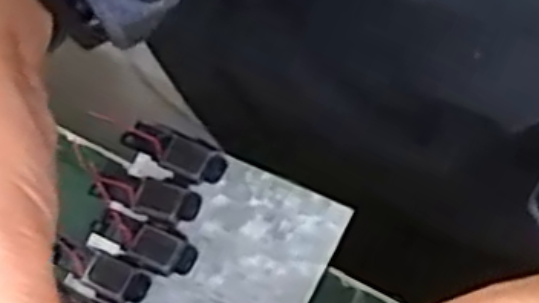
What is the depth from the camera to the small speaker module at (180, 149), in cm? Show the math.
Edges: (123, 133), (224, 174)
Physical size across the view ≈ 3.9 cm
Apparent size = √((224 - 123)² + (174 - 133)²) = 109 px
Focal length ≈ 910 px
Depth = focal length × physical size / apparent size = 910 × 3.9 / 109 = 32.6 cm
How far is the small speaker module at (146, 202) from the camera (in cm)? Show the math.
Edges: (92, 184), (199, 211)
Physical size across the view ≈ 3.9 cm
Apparent size = √((199 - 92)² + (211 - 184)²) = 110 px
Depth = focal length × physical size / apparent size = 910 × 3.9 / 110 = 32.3 cm
